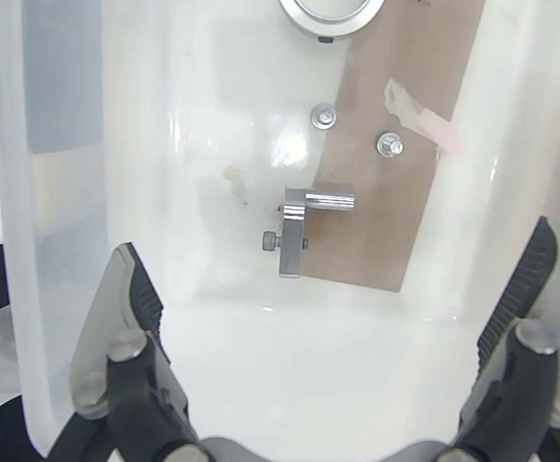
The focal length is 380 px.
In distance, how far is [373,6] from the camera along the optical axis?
158mm

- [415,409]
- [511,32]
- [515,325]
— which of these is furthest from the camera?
[415,409]

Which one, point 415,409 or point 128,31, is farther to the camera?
point 415,409

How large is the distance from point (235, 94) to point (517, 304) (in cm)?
14.9

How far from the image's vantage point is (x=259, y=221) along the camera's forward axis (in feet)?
0.658

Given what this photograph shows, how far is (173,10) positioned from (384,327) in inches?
7.89

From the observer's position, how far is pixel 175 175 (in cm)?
19.4

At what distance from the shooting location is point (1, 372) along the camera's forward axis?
1078 millimetres

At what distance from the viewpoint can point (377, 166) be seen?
19.1 cm

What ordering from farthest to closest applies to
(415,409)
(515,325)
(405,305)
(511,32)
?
(415,409)
(405,305)
(511,32)
(515,325)

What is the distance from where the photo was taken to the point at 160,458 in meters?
0.067

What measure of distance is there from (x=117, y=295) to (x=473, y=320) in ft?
0.670

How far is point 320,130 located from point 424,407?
19.1 cm

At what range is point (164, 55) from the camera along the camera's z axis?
6.93 inches

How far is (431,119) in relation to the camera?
0.183m

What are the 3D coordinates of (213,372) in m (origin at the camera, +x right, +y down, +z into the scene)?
(-0.038, 0.085, 0.231)

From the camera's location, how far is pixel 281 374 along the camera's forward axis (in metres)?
0.232

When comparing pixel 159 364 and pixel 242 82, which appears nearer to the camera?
pixel 159 364

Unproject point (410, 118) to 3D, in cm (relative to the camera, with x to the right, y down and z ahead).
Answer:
(6.8, -5.8, 18.3)

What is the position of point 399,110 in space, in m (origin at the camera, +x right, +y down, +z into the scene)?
(0.062, -0.061, 0.182)

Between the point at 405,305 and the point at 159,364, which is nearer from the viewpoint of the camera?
the point at 159,364

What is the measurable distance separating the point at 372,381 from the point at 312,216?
0.380 feet

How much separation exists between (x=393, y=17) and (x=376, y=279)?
0.135 metres
